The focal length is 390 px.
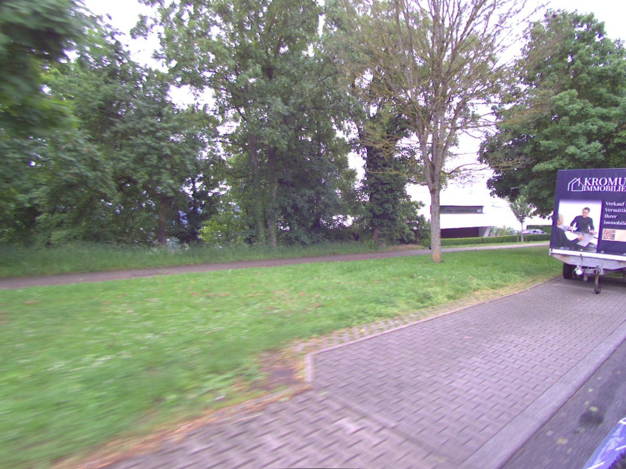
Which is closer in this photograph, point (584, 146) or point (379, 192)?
point (584, 146)

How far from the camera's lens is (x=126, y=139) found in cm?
1468

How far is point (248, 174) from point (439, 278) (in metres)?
13.9

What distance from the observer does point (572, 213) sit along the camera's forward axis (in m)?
9.65

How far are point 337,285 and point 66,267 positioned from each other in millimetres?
9353

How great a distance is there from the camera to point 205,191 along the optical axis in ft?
92.4

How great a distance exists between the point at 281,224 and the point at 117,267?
29.0ft

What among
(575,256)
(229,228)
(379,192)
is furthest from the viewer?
(229,228)

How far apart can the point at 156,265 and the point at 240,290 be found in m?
7.85

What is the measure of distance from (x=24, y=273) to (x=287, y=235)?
1227 centimetres

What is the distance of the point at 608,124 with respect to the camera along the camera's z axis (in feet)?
50.7

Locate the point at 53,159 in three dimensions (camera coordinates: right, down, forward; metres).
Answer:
(-7.50, -2.09, 11.34)

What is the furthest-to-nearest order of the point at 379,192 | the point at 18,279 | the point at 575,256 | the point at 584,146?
the point at 379,192 > the point at 584,146 > the point at 18,279 > the point at 575,256

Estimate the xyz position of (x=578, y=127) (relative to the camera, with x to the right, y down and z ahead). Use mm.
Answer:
(10579, -4080, 15211)

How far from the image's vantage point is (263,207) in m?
19.3

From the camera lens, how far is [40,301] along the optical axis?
6971 millimetres

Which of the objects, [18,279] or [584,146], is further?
[584,146]

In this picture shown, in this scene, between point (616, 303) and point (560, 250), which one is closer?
point (616, 303)

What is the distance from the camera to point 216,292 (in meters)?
7.38

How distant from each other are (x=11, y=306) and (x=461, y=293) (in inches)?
326

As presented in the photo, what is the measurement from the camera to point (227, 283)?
877 centimetres

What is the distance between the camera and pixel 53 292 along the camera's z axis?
313 inches

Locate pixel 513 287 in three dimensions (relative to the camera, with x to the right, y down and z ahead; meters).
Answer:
(4.69, 1.19, 8.99)
